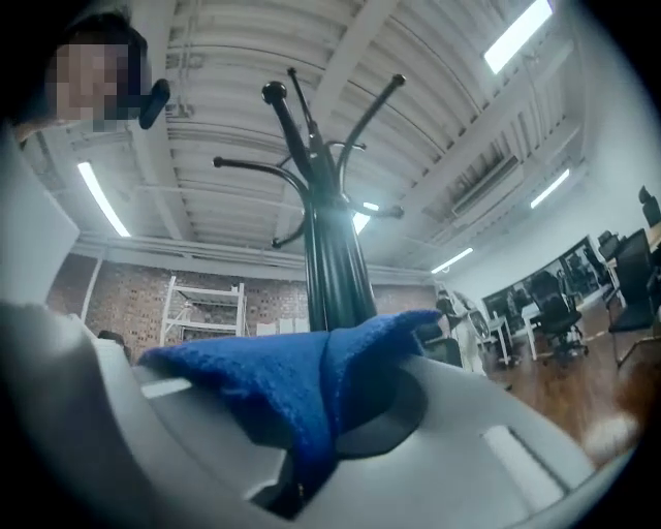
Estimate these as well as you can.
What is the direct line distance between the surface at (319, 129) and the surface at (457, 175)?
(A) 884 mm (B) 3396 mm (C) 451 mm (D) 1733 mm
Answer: (D)
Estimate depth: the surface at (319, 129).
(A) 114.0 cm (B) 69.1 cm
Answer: (A)
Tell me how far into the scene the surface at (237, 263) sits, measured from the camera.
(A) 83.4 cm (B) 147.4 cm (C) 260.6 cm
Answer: (C)
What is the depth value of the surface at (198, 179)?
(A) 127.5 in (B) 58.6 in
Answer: (B)
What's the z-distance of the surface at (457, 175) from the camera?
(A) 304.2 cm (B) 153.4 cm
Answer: (B)
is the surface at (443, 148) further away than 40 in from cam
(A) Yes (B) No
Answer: (A)
